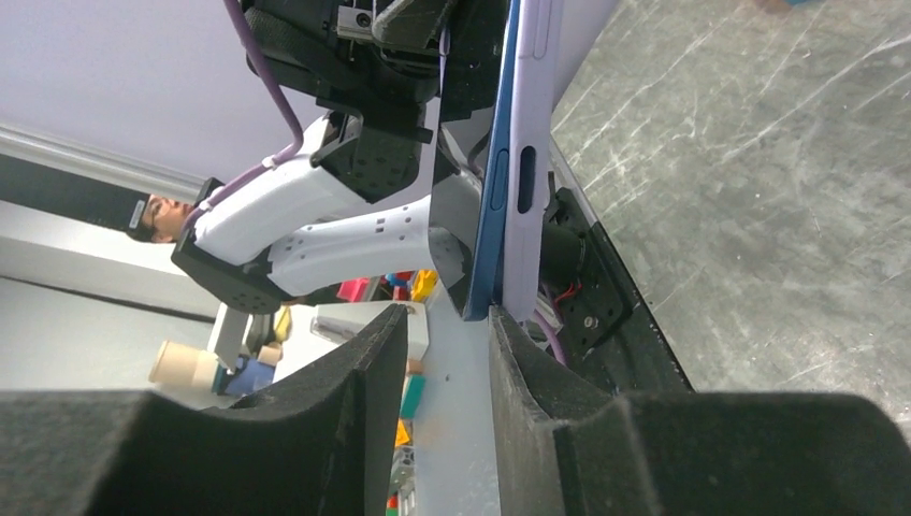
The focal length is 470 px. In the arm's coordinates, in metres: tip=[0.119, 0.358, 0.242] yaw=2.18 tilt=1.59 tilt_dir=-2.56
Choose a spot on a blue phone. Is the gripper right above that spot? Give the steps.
Blue phone: pixel (485, 290)
Spot straight below the gripper: (876, 437)
Offset right in the picture: about 0.010 m, after correcting for the viewing angle (in raw pixels, the point is left of the landing spot)
Offset up in the picture: about 0.006 m
Picture right, in the arm's axes = (cos(yaw), sin(yaw)) = (cos(2.18), sin(2.18)) = (-0.572, 0.820)
Picture up, in the arm's axes = (-sin(yaw), cos(yaw)) = (-0.820, -0.572)
Move = offset right * picture right + offset up * picture up = 0.010 * (-0.572, 0.820) + 0.006 * (-0.820, -0.572) = (-0.011, 0.005) m
New position = tip + move = (0.119, 0.358) + (-0.011, 0.005) = (0.108, 0.363) m
Length of the move = sqrt((-0.011)^2 + 0.005^2) = 0.012 m
Lined up (within 0.02 m)? 0.012 < 0.02, so yes
